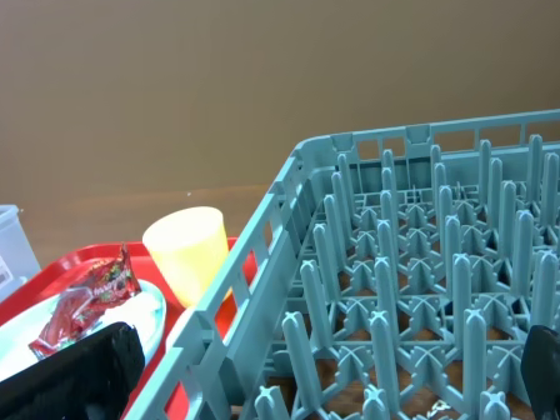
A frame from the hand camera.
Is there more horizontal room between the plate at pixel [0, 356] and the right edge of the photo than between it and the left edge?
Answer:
yes
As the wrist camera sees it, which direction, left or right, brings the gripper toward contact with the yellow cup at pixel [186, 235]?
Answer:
left
